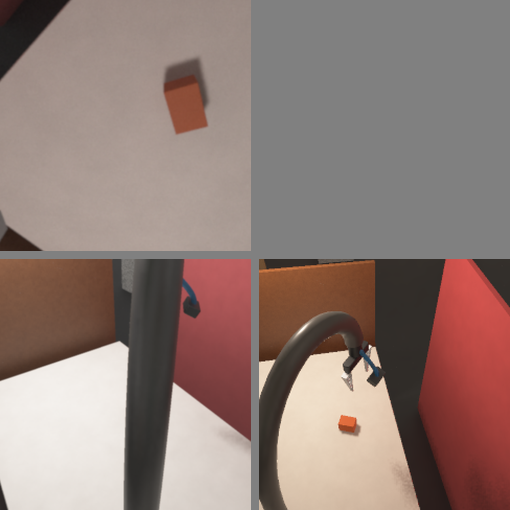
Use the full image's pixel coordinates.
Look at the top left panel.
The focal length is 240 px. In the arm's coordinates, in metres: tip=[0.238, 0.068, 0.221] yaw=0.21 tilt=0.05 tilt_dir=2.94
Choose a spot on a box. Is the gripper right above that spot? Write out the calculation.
Box: at (185, 104)
Going straight down, the gripper lands at: (155, 69)
Offset right in the picture ≈ 0.040 m
Offset up in the picture ≈ -0.036 m
Picture right, in the arm's axes = (cos(yaw), sin(yaw)) = (cos(0.21), sin(0.21)) = (0.978, 0.208)
Picture up, in the arm's axes = (-sin(yaw), cos(yaw)) = (-0.208, 0.978)
Move = offset right × picture right + offset up × picture up = 0.040 × (0.978, 0.208) + (-0.036) × (-0.208, 0.978) = (0.047, -0.027) m
Goal = tip + move = (0.238, 0.068) + (0.047, -0.027) = (0.285, 0.041) m
Length of the move = √(0.047² + (-0.027)²) = 0.054 m
Lined up (within 0.02 m)? 0.054 ≥ 0.02, so no
